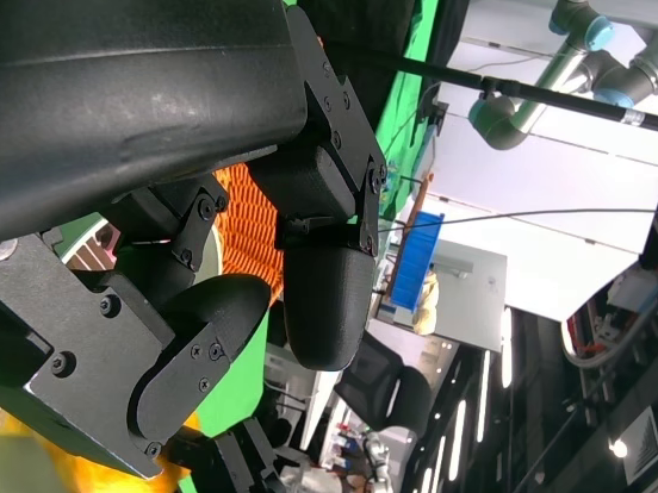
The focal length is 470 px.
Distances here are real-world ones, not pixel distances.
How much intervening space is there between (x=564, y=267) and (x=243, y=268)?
2.119 m

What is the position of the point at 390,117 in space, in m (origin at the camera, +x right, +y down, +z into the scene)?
(0.122, -0.257, 0.940)

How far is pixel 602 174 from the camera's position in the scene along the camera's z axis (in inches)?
80.43

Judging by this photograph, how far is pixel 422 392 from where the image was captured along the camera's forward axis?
85.87 inches

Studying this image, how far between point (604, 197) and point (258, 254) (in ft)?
6.617

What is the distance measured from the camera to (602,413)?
13.401 ft

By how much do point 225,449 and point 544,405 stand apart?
5.421 metres

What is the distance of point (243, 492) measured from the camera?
25.8cm

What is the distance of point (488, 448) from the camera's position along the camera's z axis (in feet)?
17.411

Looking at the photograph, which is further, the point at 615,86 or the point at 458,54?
the point at 458,54

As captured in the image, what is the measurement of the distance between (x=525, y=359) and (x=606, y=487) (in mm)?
1676

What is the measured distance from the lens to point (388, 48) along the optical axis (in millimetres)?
851

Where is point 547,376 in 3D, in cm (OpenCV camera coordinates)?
(234.9, 140.4, 497.7)

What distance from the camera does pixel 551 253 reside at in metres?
2.246

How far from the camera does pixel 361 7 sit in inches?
32.64

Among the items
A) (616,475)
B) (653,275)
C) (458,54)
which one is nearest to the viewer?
(458,54)

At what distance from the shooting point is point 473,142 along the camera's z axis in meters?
2.076

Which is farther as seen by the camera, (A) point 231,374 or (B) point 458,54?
(B) point 458,54

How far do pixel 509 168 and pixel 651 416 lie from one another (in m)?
2.666

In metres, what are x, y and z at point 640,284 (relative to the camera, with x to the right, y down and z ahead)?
(2.852, 0.345, 4.266)

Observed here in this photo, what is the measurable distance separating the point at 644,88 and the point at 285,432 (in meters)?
2.884

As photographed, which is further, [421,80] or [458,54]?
[458,54]

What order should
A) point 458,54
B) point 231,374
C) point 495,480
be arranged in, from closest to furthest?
point 231,374
point 458,54
point 495,480
